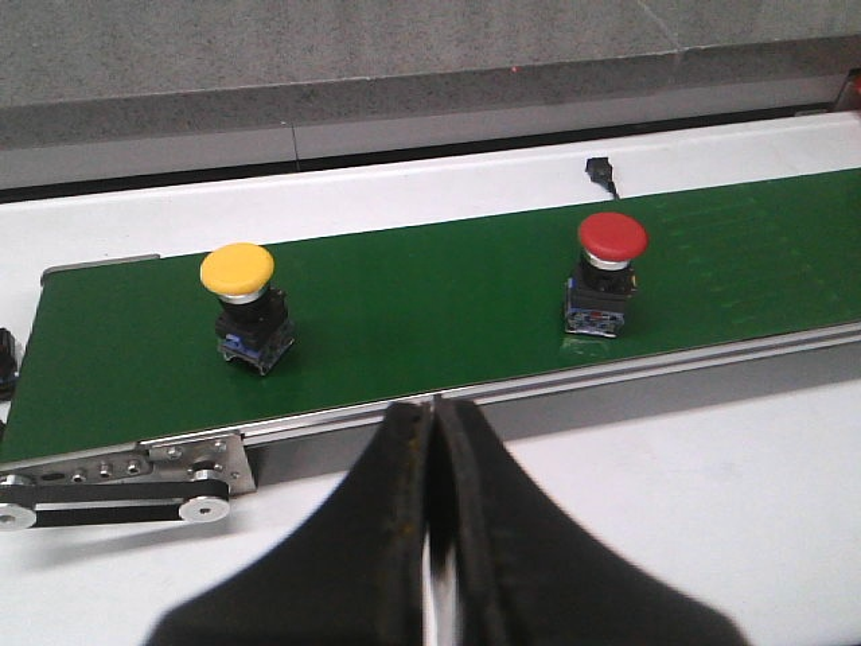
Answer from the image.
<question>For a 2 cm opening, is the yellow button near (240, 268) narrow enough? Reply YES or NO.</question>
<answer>NO</answer>
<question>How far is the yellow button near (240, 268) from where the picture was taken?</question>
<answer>34.7 cm</answer>
